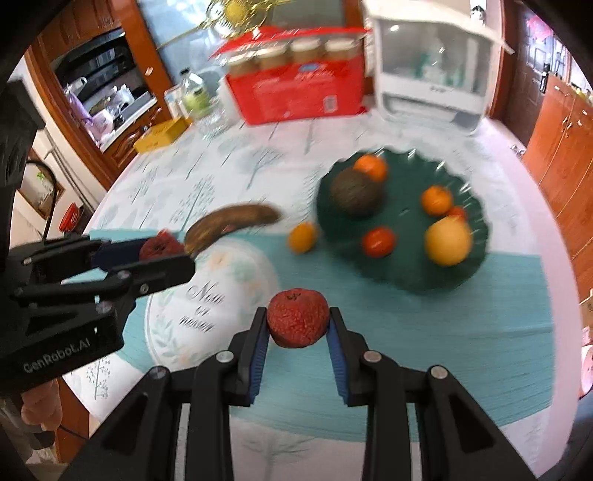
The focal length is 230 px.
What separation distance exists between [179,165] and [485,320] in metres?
0.634

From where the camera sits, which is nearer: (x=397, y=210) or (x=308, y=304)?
(x=308, y=304)

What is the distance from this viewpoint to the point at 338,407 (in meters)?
0.180

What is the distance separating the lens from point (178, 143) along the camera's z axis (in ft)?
1.755

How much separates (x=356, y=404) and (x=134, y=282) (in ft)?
0.354

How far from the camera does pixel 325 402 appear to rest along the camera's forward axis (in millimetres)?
184

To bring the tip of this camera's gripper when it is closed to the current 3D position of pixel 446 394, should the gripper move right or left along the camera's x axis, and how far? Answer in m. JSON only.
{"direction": "right", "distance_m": 0.047}

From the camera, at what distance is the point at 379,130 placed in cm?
38.9

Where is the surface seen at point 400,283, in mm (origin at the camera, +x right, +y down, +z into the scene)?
(103, 29, 210)

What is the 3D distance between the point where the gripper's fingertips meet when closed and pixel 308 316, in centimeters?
3.0

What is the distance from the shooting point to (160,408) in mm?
48

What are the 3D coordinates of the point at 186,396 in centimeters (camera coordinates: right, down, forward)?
(-3.9, 5.0, 6.1)

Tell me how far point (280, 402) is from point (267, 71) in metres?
0.534

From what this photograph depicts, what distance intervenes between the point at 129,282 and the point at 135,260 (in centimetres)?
5.2

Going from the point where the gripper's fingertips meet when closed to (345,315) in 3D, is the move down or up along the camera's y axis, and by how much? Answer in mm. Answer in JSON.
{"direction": "down", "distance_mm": 27}

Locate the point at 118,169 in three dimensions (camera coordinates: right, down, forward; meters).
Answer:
(-1.172, -0.556, 1.057)

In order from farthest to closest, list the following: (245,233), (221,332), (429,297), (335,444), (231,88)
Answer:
(231,88), (245,233), (221,332), (429,297), (335,444)

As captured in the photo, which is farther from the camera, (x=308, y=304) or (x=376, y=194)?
(x=376, y=194)

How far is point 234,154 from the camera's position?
42.2cm

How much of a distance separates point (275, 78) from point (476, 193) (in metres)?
0.428

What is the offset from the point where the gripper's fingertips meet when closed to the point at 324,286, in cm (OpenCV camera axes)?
(2.8, -0.1, 11.8)

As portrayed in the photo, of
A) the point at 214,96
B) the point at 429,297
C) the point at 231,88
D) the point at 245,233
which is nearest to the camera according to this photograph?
the point at 429,297

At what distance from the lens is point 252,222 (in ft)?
0.960

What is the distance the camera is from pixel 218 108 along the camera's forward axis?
47.1 cm

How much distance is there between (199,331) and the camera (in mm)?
243

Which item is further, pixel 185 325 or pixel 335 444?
pixel 185 325

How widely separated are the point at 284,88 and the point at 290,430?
1.825 feet
